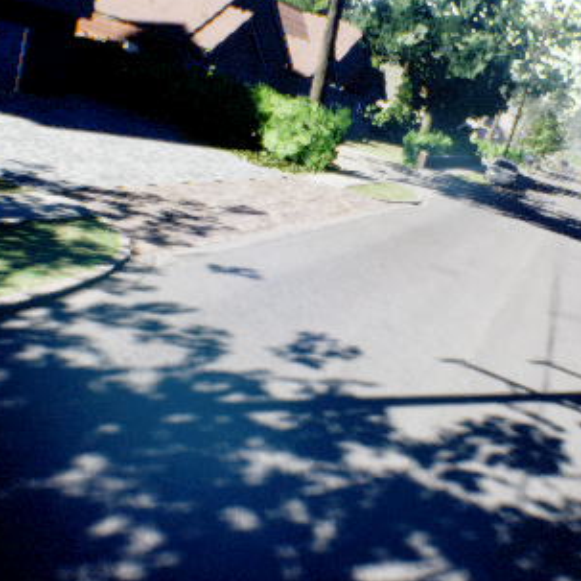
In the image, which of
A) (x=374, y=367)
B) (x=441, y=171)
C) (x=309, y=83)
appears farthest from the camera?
(x=309, y=83)

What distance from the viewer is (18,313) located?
277 inches

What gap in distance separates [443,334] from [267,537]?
5422 millimetres

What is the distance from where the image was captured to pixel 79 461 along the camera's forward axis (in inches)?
199

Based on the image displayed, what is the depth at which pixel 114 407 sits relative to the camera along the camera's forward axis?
5783 millimetres

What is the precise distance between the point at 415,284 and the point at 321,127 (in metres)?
11.7

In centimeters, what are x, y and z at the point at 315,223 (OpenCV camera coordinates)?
(63, -161, 1421)

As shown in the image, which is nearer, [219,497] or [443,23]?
[219,497]

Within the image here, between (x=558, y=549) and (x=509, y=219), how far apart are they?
65.8 ft

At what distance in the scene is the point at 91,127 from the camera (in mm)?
19022

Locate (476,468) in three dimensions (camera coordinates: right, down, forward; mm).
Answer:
(1853, 1723, 6083)

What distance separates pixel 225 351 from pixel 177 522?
2.75 m

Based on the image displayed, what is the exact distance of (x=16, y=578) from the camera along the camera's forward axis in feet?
13.1

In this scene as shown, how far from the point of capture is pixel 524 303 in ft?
40.0

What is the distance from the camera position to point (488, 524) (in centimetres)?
532

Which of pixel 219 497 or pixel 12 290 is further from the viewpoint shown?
pixel 12 290

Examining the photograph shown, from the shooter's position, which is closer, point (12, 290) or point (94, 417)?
point (94, 417)

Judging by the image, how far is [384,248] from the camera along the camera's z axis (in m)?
13.7

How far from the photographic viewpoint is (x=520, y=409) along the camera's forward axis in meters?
7.52

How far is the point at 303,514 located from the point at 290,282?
528 centimetres

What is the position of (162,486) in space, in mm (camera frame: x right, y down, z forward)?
(-914, 1419, 4960)

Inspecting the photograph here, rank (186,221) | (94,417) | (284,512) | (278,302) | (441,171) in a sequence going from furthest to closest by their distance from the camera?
(441,171) → (186,221) → (278,302) → (94,417) → (284,512)

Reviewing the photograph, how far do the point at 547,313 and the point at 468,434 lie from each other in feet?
20.6
